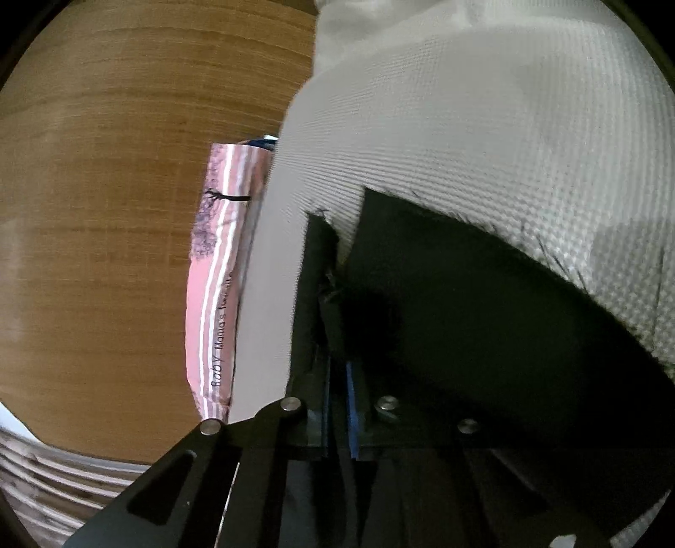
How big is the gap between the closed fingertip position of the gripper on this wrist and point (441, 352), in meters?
0.053

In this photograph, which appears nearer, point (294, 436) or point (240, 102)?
point (294, 436)

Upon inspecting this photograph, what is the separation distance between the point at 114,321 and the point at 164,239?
0.283 metres

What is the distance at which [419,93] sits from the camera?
0.104m

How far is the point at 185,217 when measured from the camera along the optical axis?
0.475 meters

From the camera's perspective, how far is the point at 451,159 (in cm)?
9.0

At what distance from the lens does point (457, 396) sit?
0.090 meters

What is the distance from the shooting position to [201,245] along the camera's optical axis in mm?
407

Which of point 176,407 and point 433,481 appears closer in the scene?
point 433,481

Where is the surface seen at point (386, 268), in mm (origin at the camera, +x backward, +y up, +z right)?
(-128, 9, 25)

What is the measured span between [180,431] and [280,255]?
1.023 m

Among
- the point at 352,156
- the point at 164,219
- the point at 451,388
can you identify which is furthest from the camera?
the point at 164,219

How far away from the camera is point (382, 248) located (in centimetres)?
13.1

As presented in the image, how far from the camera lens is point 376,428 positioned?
0.232ft

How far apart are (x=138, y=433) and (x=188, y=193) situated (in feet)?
3.254

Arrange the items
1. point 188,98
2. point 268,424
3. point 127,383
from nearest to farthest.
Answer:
point 268,424 < point 188,98 < point 127,383

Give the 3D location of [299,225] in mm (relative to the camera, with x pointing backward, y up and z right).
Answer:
(-234, 55, -33)

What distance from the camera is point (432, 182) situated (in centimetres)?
10.0

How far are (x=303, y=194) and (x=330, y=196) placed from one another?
2.32 inches

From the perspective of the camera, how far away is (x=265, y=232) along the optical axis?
0.337 m

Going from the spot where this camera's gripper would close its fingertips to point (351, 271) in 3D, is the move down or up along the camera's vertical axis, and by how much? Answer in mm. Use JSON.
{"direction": "up", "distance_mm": 44}

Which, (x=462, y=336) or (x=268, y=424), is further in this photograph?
(x=462, y=336)

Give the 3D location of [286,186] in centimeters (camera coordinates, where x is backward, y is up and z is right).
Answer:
(-28.1, 11.4, -5.7)

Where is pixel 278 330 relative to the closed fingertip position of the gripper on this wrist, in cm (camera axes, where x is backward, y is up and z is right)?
(-13.6, -1.1, -6.1)

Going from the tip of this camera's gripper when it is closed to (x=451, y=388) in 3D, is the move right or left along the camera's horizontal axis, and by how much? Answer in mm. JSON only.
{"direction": "right", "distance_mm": 46}

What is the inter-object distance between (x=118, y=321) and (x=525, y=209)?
2.548 feet

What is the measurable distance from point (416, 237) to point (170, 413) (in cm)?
103.9
